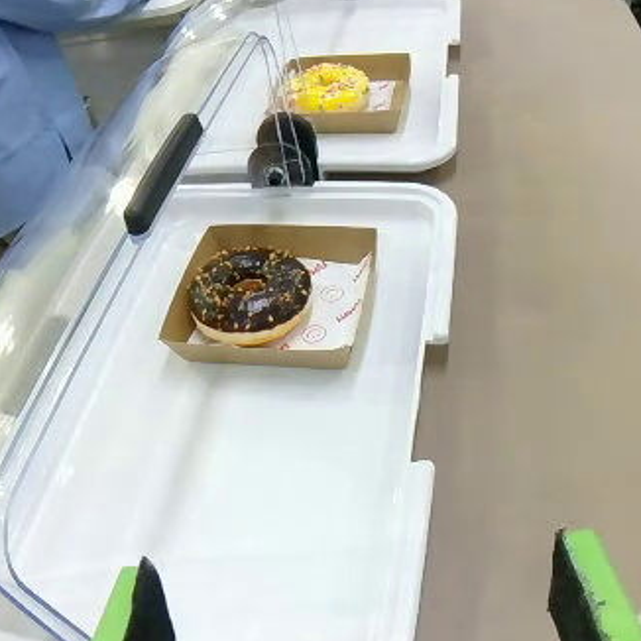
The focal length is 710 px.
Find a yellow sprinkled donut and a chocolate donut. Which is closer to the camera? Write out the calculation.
Yellow sprinkled donut: pixel (327, 85), depth ≈ 72.8 cm
Chocolate donut: pixel (250, 290), depth ≈ 52.8 cm
Comparison: 52.8 < 72.8
Closer: chocolate donut
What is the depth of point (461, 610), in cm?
37.5
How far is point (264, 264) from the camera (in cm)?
54.5
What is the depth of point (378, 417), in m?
0.466
